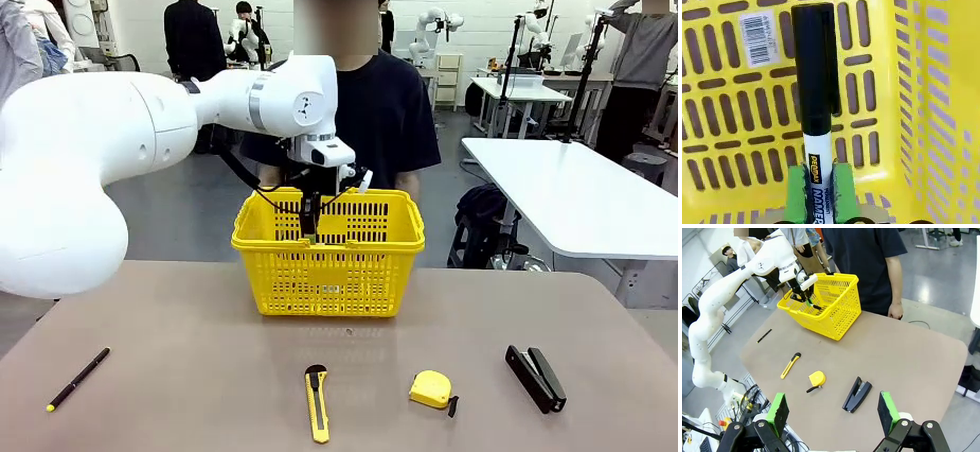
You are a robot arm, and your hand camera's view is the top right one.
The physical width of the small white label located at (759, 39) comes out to twenty-four millimetres.
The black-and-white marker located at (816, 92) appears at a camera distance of one hundred thirty millimetres.
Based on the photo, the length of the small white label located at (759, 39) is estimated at thirty-eight millimetres.
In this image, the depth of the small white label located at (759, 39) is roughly two hundred fifty-five millimetres.
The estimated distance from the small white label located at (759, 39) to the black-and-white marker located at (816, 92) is one hundred thirty-four millimetres.
